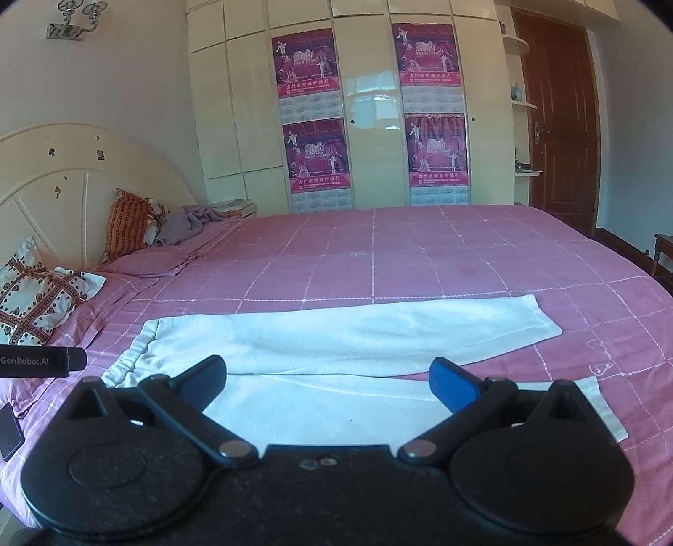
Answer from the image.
The estimated distance from the brown door at column 559, row 126 to the spot at pixel column 293, row 327 is 2.798 metres.
Measured from the camera, the brown door at column 559, row 126 is 1.886 metres away.
Seen from the camera, the spot at pixel column 133, row 325 lies further off than the pants at column 337, row 336 by about 0.139 metres.
From the viewpoint of this photo, the spot at pixel column 113, row 275 is 0.853 metres away.
By my estimate, the spot at pixel column 146, row 216 is 1.187 metres from the camera.
The z-distance from the camera to the spot at pixel column 418, row 293 is 0.660 metres.
